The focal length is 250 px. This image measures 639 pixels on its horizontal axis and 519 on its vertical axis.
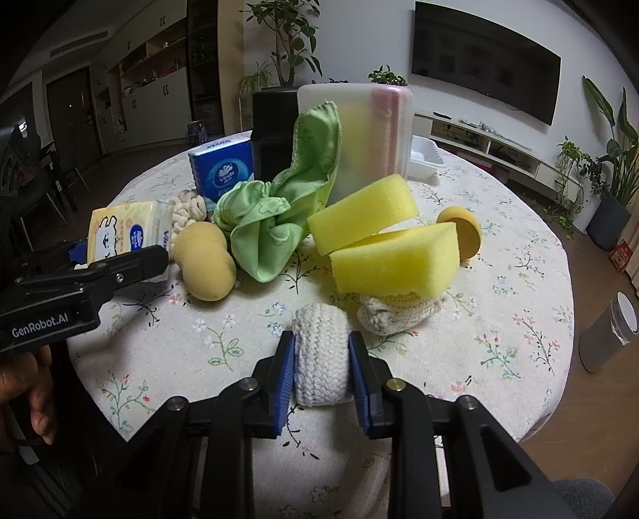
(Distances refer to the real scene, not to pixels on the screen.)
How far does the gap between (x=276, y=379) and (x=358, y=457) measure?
0.057 m

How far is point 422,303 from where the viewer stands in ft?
0.407

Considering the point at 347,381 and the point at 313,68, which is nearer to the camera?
the point at 347,381

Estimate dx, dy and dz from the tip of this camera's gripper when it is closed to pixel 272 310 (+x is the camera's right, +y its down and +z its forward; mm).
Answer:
(-30, -16, 18)

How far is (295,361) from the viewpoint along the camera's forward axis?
10.6cm

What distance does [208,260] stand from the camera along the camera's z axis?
134mm

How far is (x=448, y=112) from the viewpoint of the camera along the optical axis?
1502mm

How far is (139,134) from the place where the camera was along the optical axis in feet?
7.691

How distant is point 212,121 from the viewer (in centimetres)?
201.3

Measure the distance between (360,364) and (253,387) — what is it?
0.040 m

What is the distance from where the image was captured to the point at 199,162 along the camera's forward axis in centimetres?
16.2

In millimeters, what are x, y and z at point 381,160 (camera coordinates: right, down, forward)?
(51, -98, 184)

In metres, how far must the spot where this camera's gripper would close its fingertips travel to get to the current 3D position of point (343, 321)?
0.023

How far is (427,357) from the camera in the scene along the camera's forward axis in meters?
0.126

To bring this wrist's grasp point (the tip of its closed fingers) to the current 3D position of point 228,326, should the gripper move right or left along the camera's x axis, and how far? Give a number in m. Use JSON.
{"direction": "left", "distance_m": 0.056}

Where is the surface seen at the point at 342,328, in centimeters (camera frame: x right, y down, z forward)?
(1.1, 2.4, 11.3)

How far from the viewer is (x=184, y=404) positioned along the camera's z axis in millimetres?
63

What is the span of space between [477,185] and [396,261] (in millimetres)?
336

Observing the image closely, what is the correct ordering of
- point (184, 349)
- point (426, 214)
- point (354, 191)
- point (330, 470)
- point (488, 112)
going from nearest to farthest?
point (330, 470), point (184, 349), point (354, 191), point (426, 214), point (488, 112)

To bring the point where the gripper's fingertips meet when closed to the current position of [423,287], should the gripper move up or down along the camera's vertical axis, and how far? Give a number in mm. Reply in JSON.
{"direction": "up", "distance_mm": 32}

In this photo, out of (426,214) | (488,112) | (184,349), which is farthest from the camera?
(488,112)

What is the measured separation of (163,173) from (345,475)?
0.457 metres

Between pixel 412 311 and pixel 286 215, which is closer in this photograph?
pixel 412 311

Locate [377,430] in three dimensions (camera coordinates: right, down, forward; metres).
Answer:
(0.017, 0.046, 0.062)

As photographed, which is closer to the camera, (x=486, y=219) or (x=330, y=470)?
(x=330, y=470)

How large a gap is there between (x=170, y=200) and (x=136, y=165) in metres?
2.809

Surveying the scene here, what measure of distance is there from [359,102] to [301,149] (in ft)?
0.275
